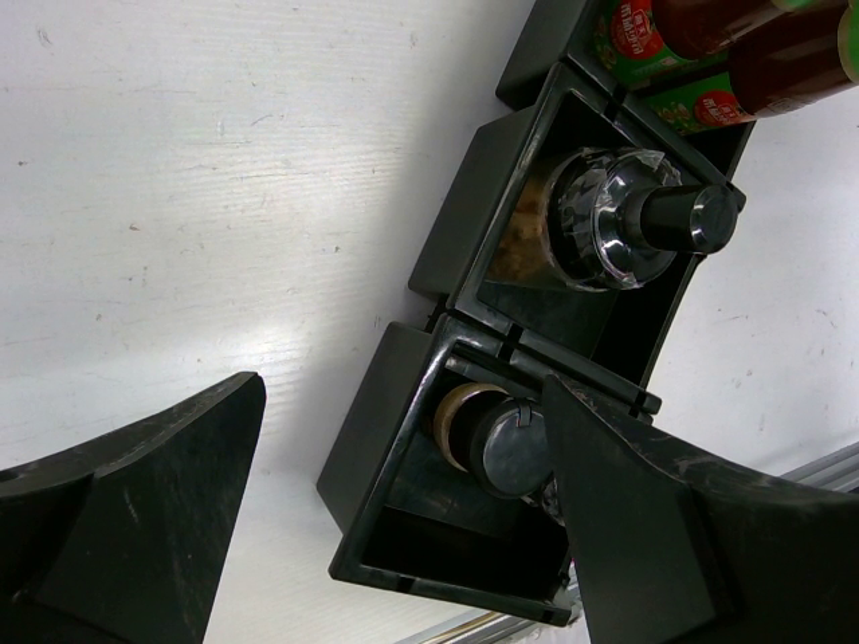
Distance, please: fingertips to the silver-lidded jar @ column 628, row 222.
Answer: 11.6 cm.
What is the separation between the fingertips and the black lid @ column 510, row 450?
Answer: 7.7 cm.
